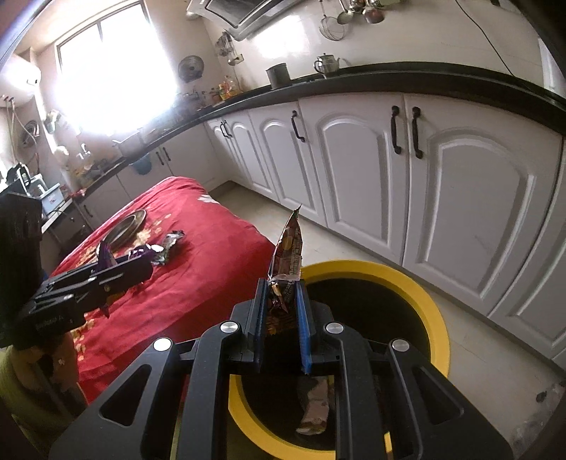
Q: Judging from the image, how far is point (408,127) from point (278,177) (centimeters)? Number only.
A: 79
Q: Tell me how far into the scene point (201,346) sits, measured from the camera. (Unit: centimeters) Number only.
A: 7
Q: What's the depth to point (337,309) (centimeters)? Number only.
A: 32
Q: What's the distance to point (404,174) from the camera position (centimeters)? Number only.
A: 50
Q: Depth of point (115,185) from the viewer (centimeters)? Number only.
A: 132
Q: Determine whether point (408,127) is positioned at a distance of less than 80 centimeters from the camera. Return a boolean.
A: true
